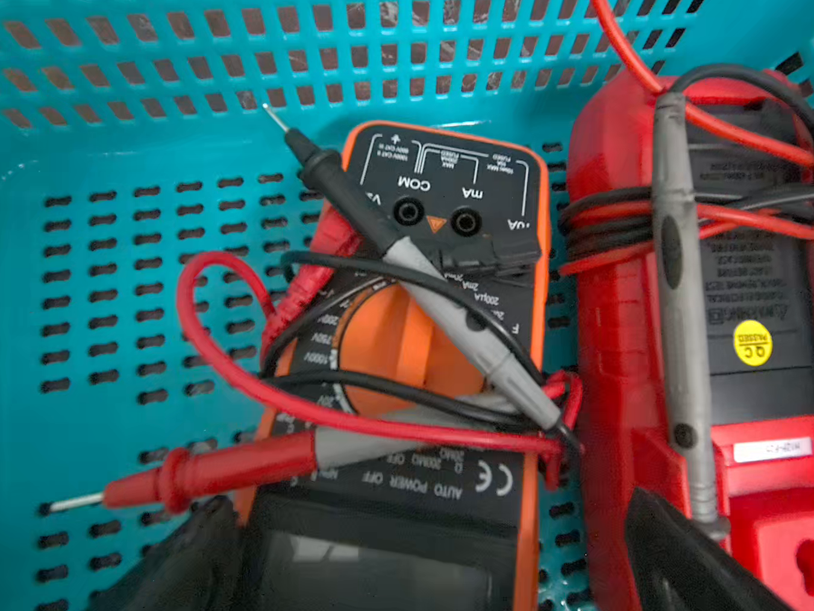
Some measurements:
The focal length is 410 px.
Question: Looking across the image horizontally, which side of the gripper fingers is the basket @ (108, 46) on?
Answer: Left.

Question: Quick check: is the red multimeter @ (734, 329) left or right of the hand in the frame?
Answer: Right.

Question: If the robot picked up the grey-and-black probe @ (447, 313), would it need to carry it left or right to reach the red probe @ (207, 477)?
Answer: Left.

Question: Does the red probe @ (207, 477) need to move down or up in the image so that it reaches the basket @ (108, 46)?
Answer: Up.

